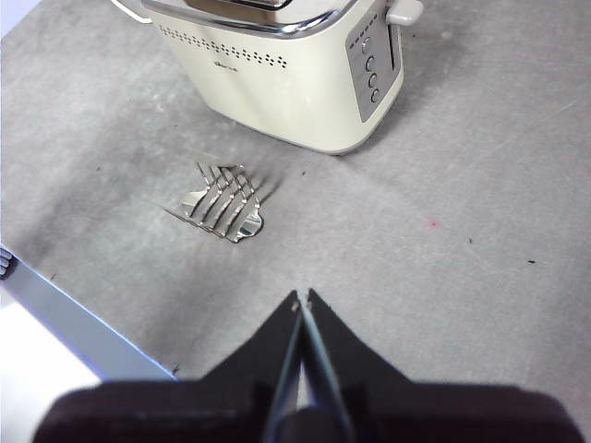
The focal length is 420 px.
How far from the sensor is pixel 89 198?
0.56 meters

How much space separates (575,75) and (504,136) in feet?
0.35

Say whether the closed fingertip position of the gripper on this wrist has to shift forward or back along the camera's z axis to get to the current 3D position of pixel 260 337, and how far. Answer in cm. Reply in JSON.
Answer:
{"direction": "back", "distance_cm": 2.7}

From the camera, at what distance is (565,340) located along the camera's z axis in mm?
336

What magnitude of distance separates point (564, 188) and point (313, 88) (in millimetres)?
253

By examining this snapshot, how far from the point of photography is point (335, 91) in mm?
383

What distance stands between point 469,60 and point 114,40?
0.58 metres

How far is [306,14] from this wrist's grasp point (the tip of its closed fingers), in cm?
28.0

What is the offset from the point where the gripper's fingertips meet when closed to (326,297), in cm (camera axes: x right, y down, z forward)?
(2.2, 4.6, 28.3)

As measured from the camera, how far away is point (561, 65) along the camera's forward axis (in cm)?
45.8

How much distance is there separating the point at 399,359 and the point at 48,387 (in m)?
0.37

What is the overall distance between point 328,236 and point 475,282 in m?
0.15

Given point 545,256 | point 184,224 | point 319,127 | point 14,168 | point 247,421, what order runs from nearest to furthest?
point 247,421 → point 545,256 → point 319,127 → point 184,224 → point 14,168

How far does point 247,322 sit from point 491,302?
0.23 m

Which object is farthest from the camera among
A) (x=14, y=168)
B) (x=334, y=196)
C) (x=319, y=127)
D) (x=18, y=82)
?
(x=18, y=82)

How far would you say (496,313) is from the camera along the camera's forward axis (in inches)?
14.13

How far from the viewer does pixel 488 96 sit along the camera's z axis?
46.5 cm

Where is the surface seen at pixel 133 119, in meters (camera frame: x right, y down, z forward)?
(-0.247, -0.147, 0.609)

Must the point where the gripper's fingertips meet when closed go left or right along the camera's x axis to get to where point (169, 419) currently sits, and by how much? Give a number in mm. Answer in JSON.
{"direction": "left", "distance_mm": 18}

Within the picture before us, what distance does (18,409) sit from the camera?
0.44 metres

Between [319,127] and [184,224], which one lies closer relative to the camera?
[319,127]

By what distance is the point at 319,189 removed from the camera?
18.39 inches

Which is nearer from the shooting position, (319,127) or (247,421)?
(247,421)

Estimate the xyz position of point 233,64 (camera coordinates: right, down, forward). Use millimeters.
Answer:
(-68, -151, 404)

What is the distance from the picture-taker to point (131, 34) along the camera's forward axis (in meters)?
0.72

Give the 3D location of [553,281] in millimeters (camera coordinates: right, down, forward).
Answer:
(214, 53, 358)

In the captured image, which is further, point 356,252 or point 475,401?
point 356,252
